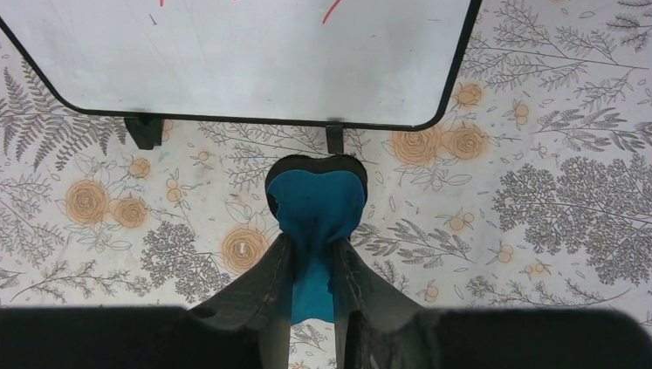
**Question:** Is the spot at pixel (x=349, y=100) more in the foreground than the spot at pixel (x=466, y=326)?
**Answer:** No

